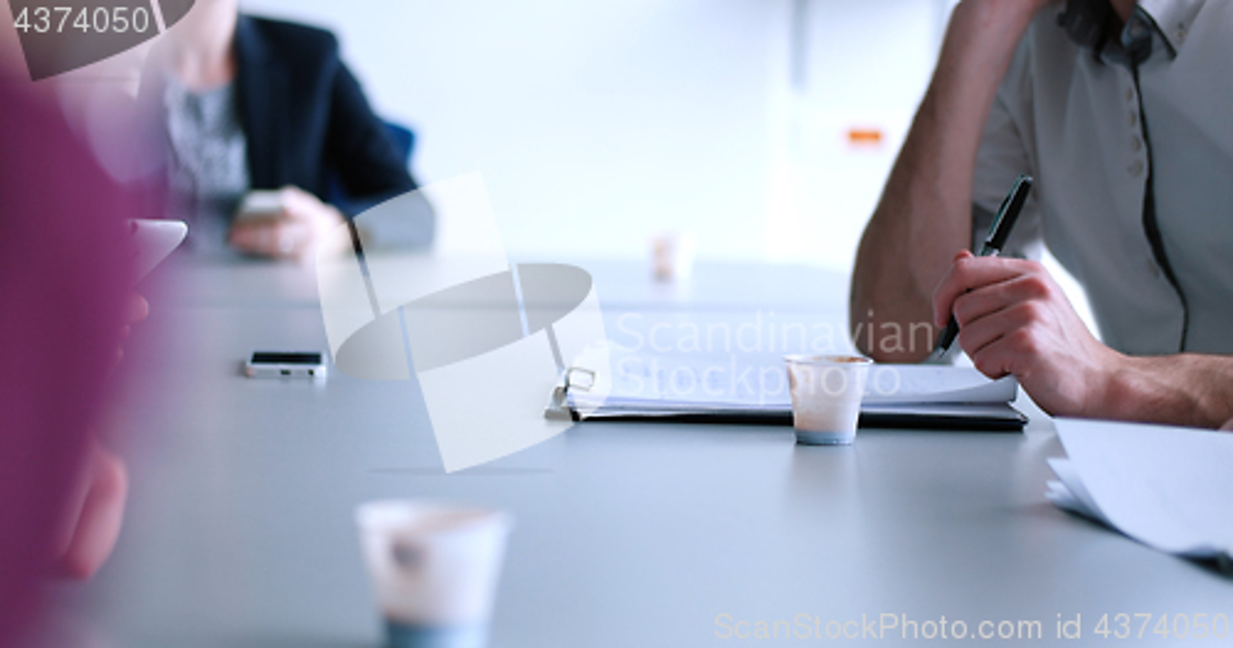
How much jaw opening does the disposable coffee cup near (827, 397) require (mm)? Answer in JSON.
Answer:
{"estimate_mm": 55}
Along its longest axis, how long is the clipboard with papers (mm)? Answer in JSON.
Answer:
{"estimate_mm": 314}
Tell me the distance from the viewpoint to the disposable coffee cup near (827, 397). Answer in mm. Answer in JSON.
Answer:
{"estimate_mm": 857}
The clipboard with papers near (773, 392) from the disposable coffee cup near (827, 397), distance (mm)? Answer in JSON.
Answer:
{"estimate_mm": 114}
